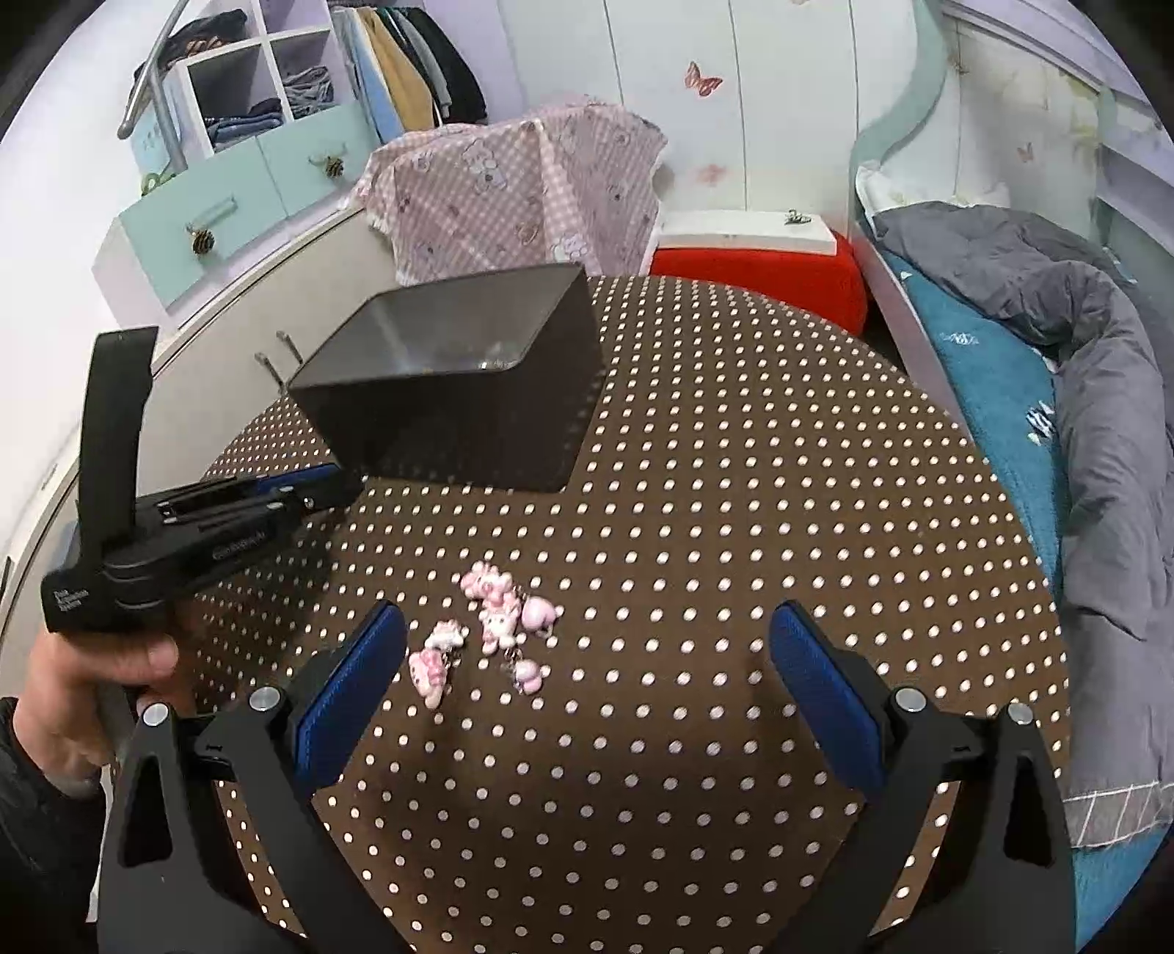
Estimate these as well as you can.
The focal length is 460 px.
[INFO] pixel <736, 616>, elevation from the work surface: 0.0 centimetres
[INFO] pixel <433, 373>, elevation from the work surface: 6.7 centimetres
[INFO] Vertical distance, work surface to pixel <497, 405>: 5.3 centimetres
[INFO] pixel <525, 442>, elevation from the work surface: 3.1 centimetres
